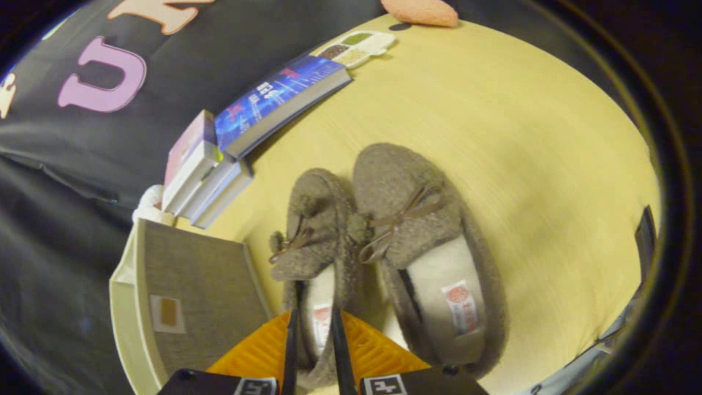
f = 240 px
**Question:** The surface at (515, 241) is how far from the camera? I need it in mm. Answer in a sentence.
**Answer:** The surface at (515, 241) sits about 167 mm away.

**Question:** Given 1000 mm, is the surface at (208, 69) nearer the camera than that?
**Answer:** Yep.

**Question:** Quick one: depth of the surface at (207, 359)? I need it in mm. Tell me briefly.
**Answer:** 128 mm.

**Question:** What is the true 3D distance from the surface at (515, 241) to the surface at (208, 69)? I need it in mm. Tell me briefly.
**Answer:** Roughly 832 mm in a straight line.

